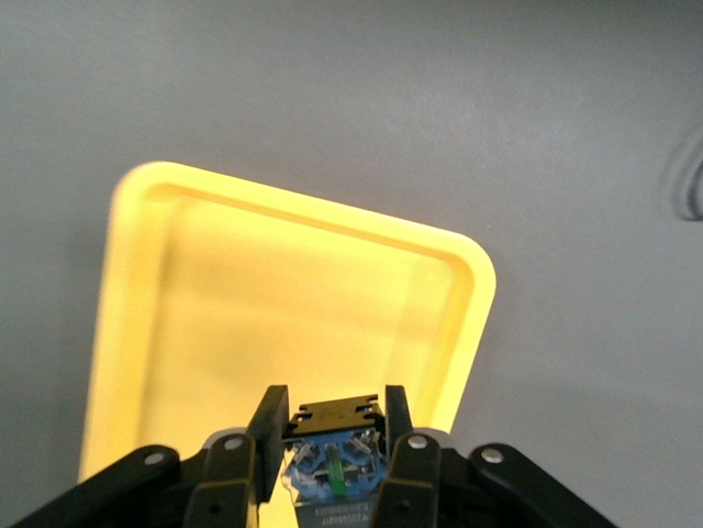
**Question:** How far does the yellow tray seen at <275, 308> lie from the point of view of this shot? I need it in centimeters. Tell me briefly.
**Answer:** The yellow tray seen at <275, 308> sits about 32.0 centimetres away.

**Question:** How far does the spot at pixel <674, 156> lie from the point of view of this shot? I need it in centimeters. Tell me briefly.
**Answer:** The spot at pixel <674, 156> sits about 28.9 centimetres away.

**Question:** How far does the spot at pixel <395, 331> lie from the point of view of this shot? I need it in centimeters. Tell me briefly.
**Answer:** The spot at pixel <395, 331> sits about 32.0 centimetres away.

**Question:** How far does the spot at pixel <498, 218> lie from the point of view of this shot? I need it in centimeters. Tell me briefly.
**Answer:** The spot at pixel <498, 218> sits about 30.2 centimetres away.

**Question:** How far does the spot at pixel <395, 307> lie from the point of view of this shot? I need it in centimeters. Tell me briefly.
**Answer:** The spot at pixel <395, 307> sits about 31.6 centimetres away.

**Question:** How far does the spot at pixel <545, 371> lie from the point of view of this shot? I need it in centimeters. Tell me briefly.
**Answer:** The spot at pixel <545, 371> sits about 32.3 centimetres away.

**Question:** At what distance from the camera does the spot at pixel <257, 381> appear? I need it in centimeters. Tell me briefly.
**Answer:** 33.3 centimetres.

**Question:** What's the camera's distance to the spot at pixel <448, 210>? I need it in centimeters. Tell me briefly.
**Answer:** 30.3 centimetres or so.

